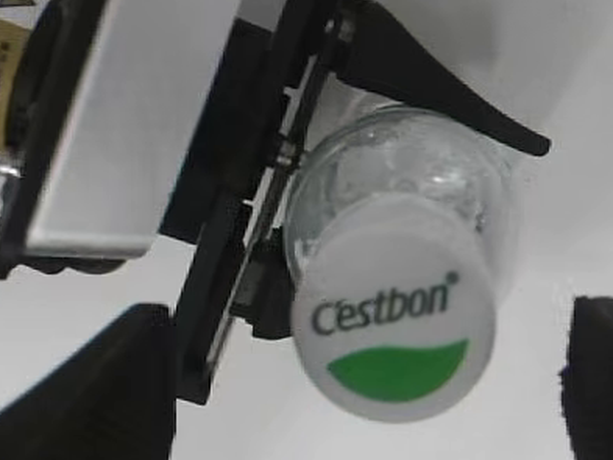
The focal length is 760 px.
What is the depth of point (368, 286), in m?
0.112
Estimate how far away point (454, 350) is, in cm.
11.1
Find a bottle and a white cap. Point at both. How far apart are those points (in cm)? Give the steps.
Bottle: at (398, 233), depth: about 11.5 cm
White cap: at (395, 312), depth: about 11.2 cm
Difference across the image: about 1.2 cm
Depth difference = 11.5 - 11.2 = 0.3 cm
Distance = sqrt(difference across the image^2 + depth difference^2) = sqrt(1.2^2 + 0.3^2) = 1.2 cm
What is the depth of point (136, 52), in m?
0.136
